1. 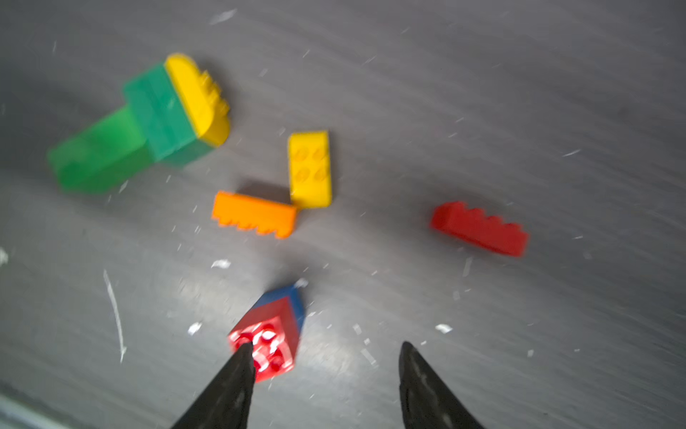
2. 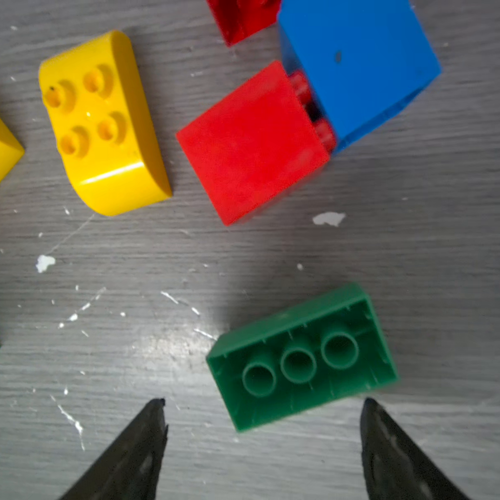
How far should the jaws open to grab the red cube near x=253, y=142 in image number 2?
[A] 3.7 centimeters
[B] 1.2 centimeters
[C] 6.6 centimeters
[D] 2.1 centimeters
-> [A]
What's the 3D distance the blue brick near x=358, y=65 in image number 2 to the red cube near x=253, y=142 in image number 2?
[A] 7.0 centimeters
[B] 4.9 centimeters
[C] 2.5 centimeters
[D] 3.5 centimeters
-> [D]
